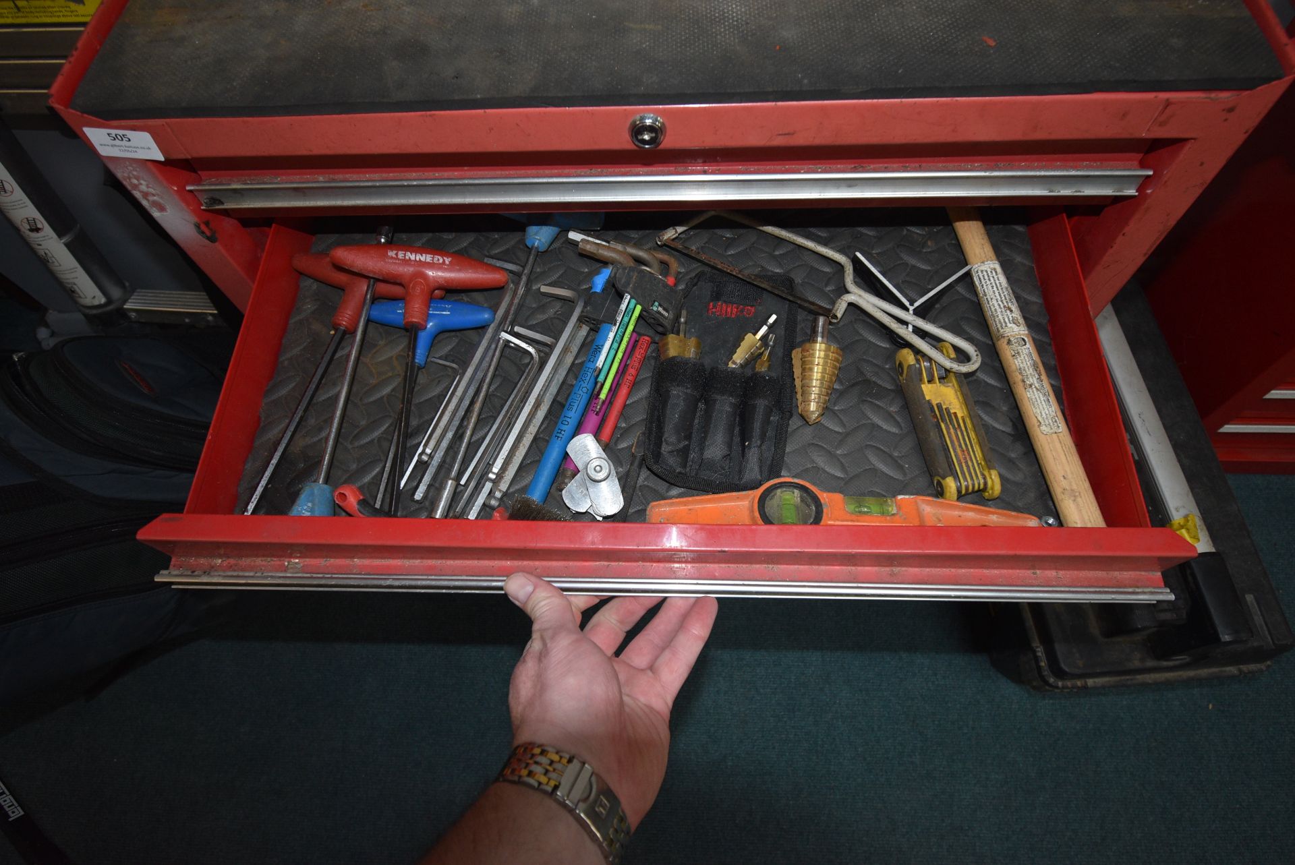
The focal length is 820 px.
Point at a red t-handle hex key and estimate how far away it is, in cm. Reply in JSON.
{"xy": [419, 294], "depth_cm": 52.2}
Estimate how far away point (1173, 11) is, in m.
0.42
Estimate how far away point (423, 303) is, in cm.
52.1
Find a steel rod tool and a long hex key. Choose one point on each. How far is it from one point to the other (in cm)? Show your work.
Steel rod tool: pixel (340, 330), depth ≈ 52.8 cm
Long hex key: pixel (349, 373), depth ≈ 51.1 cm
Difference across the image ≈ 3.1 cm
Depth difference = 52.8 - 51.1 = 1.7 cm
Straight-line distance = √(difference across the image² + depth difference²) = √(3.1² + 1.7²) = 3.5 cm
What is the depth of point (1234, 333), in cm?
64.8
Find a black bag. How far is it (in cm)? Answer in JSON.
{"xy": [719, 396], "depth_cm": 49.1}
